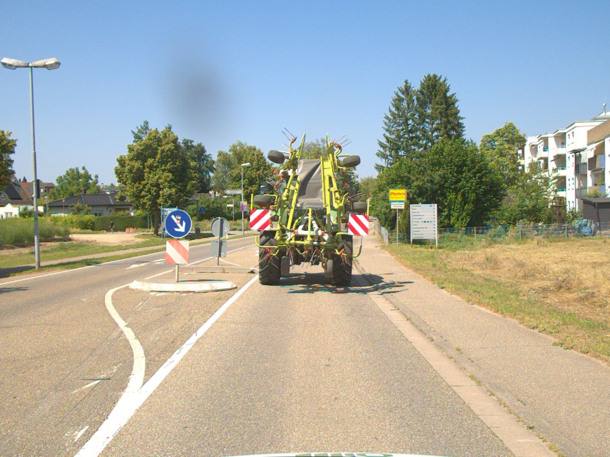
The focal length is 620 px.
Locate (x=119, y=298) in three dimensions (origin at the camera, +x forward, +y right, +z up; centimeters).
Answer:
(1290, -387, -140)

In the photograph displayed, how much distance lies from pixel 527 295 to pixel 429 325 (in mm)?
4517

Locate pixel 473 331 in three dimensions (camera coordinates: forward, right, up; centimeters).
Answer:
(864, 237, -138)

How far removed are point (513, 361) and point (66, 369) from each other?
4811mm

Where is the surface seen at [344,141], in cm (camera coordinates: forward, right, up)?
(1323, 85, 178)

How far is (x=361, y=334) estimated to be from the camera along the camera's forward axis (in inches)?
344

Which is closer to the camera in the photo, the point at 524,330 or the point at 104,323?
the point at 524,330

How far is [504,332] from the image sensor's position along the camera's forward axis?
8479 millimetres

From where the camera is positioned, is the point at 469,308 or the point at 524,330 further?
the point at 469,308

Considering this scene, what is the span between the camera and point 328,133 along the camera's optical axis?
13475 millimetres

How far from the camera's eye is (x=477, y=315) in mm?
10020

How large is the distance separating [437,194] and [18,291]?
29.3 m

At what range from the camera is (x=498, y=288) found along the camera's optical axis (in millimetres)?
13671

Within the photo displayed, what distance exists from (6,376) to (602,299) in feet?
33.5

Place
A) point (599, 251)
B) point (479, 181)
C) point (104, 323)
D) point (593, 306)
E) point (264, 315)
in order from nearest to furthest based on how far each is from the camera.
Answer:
point (104, 323)
point (264, 315)
point (593, 306)
point (599, 251)
point (479, 181)

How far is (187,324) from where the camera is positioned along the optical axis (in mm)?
9363

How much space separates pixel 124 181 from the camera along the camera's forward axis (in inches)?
2224

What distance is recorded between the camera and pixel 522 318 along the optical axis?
9305mm

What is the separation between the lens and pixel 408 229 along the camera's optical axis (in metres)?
36.0

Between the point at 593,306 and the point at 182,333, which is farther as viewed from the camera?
the point at 593,306

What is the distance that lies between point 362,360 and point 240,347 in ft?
5.41

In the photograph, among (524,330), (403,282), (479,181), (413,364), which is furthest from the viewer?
(479,181)

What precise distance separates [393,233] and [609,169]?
88.6ft
